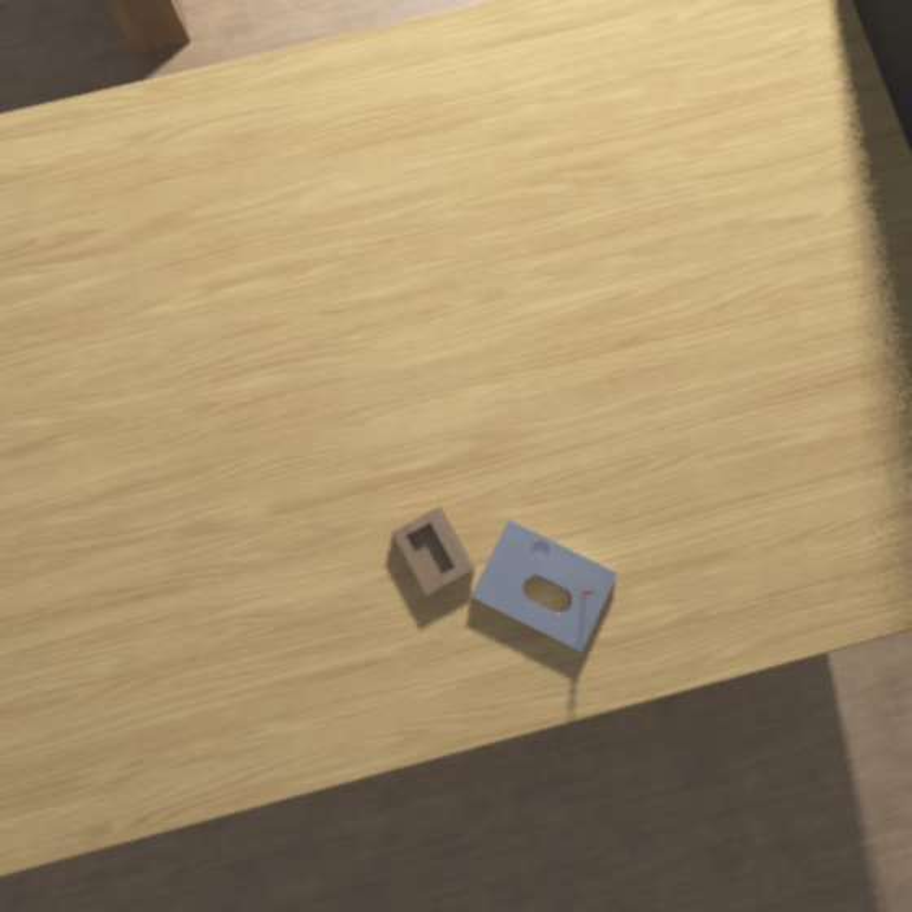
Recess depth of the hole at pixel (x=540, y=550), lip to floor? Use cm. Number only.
0.5
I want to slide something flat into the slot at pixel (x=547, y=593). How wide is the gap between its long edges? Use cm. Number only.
2.7
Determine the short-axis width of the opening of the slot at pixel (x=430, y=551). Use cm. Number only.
2.9
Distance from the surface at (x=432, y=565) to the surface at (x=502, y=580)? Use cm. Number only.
7.6
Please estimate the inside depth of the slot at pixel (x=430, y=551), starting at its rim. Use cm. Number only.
1.2
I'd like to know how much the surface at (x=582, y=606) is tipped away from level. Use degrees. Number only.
0
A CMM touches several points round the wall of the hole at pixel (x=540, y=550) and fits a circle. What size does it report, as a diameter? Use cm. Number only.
1.9
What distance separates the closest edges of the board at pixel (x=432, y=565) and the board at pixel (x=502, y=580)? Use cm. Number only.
0.9
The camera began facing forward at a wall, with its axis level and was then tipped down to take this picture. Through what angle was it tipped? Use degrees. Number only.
80
